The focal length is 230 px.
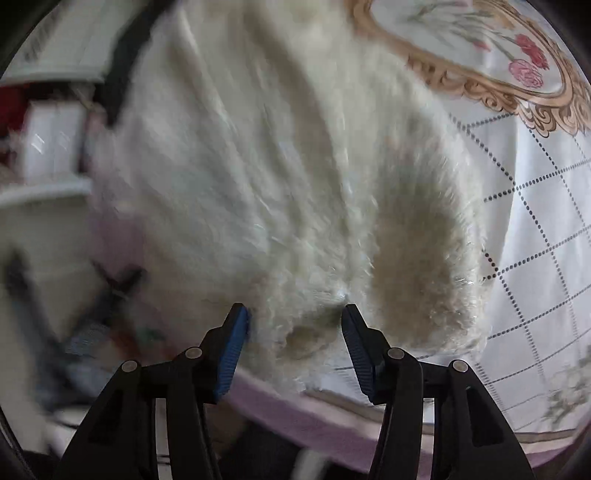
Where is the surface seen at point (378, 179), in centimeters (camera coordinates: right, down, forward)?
(4.6, -4.0, 11.7)

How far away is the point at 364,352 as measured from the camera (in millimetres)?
82

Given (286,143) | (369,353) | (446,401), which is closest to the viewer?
(446,401)

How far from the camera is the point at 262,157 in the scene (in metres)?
0.116

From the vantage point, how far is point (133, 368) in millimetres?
61

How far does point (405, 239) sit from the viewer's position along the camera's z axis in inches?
4.97

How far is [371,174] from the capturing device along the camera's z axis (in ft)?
0.375

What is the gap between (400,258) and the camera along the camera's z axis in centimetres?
12.9

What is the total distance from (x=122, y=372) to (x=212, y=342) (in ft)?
0.137

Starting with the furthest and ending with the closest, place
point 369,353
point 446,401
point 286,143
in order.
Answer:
point 286,143, point 369,353, point 446,401

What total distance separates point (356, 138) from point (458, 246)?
0.084m

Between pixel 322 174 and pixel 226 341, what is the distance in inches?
3.60

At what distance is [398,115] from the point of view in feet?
0.324

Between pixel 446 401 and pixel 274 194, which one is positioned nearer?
pixel 446 401

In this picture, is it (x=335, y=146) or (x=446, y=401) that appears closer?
(x=446, y=401)

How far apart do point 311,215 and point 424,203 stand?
6.7 centimetres

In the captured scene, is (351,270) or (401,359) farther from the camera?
(351,270)

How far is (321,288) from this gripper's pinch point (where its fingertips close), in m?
0.020

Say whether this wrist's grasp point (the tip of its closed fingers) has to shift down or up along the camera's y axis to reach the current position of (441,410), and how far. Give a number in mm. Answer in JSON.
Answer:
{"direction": "down", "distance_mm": 20}

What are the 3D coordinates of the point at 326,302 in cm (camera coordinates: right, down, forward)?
(1.8, 3.1, 13.1)

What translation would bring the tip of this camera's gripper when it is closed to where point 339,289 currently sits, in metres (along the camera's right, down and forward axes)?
(0.025, -0.014, 0.000)

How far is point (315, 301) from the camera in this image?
0.131m

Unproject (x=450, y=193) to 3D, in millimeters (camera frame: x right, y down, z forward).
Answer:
(88, -32, 104)

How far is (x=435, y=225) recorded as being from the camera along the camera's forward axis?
0.114 meters

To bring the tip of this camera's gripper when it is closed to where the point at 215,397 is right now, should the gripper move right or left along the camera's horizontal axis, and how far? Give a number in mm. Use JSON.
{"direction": "left", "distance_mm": 29}

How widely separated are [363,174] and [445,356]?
0.147 meters

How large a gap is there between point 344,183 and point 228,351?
9.7 cm
